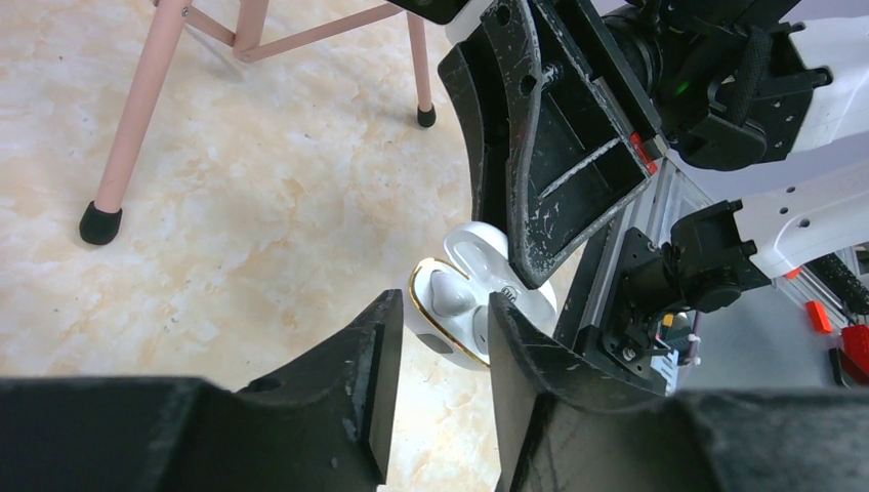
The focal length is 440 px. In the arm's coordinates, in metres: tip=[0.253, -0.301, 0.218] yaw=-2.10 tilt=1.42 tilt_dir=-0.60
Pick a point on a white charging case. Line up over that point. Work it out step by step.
White charging case: pixel (448, 289)
Spot straight below the gripper: (431, 311)
Offset right in the image ≈ 0.004 m
Offset up in the image ≈ 0.008 m
Image right, in the arm's axes = (cos(yaw), sin(yaw)) = (cos(-2.10), sin(-2.10)) = (-0.505, -0.863)
Image up, in the arm's axes = (-sin(yaw), cos(yaw)) = (0.863, -0.505)
Move = offset right · image right + offset up · image up = 0.004 · (-0.505, -0.863) + 0.008 · (0.863, -0.505) = (0.005, -0.007) m
Goal = tip + move = (0.253, -0.301) + (0.005, -0.007) = (0.258, -0.308) m
Distance to move = √(0.005² + (-0.007)²) = 0.009 m
Lined up before moving (within 0.02 m)? 0.009 < 0.02, so yes
